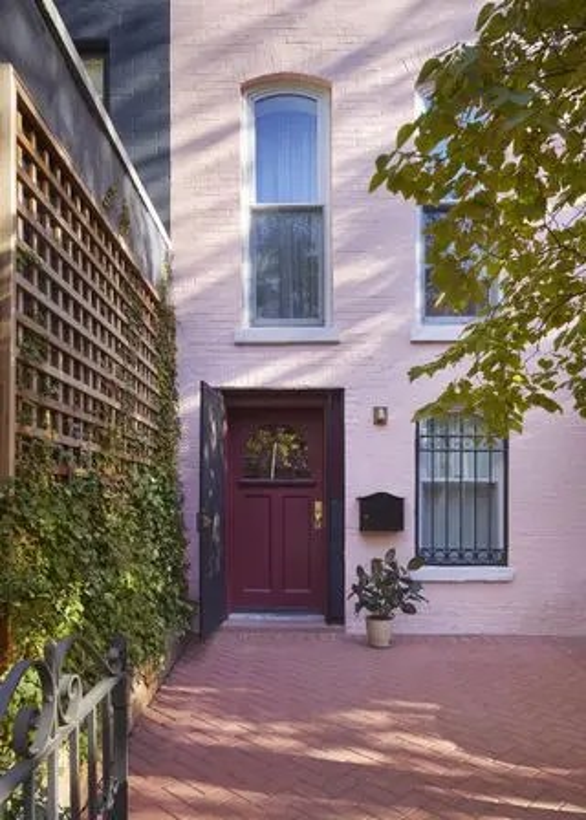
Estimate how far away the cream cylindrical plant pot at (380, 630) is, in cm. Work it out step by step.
Edge pixels: (378, 616), (378, 649)
Physical size ≈ 28.2 cm
Apparent size = 649 - 616 = 33 px
Focal length ≈ 760 px
Distance = focal length · physical size / apparent size = 760 · 28.2 / 33 = 649.5 cm
